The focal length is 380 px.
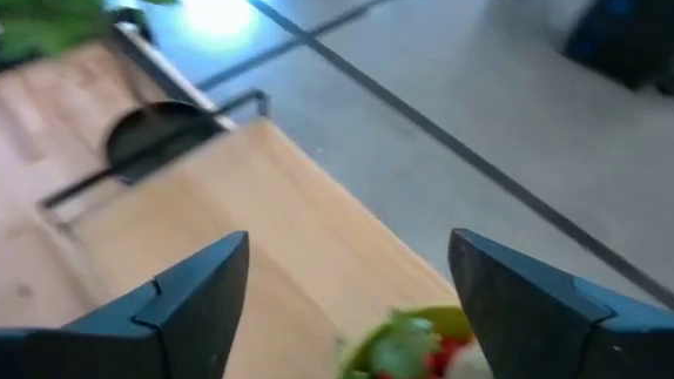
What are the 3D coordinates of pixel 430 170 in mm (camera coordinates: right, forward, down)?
(404, 1682, -82)

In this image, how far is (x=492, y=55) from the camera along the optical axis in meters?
2.200

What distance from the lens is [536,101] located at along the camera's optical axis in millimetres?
2017

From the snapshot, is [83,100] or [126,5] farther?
[126,5]

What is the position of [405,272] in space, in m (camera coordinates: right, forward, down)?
(0.054, 0.305, 0.066)

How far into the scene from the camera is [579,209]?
1.653 meters

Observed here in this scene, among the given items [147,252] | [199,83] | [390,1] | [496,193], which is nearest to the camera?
[147,252]

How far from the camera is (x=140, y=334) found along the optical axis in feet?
0.181

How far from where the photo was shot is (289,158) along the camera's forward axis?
356mm

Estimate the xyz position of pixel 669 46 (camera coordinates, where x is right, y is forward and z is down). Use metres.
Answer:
(1.654, 1.945, -0.712)

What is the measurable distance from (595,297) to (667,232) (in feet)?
6.789

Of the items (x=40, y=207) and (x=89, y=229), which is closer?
(x=89, y=229)

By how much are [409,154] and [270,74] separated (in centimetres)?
80.6

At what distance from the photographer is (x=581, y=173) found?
5.817ft

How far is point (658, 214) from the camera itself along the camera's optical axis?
66.59 inches

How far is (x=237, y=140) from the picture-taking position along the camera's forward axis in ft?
1.184

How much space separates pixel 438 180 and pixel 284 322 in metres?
1.469

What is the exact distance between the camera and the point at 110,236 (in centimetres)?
29.1

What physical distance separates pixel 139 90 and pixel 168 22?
1.772 meters

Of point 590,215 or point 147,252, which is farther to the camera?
point 590,215

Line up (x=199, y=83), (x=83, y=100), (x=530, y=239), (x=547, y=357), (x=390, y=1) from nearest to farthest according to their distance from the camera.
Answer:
1. (x=547, y=357)
2. (x=83, y=100)
3. (x=530, y=239)
4. (x=199, y=83)
5. (x=390, y=1)

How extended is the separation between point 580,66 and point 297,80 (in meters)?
1.645

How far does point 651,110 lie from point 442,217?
57.44 inches
